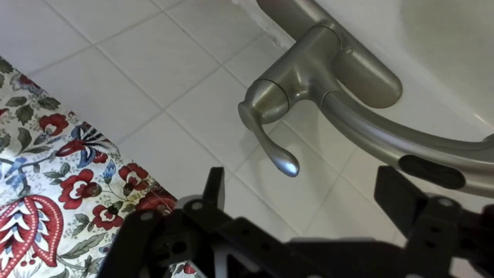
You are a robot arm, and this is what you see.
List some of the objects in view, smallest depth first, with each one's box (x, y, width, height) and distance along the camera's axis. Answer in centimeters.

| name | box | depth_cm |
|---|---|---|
| floral fabric curtain | [0, 57, 176, 221] | 20.0 |
| white sink | [238, 0, 256, 141] | 33.0 |
| brushed metal faucet | [238, 0, 256, 198] | 34.1 |

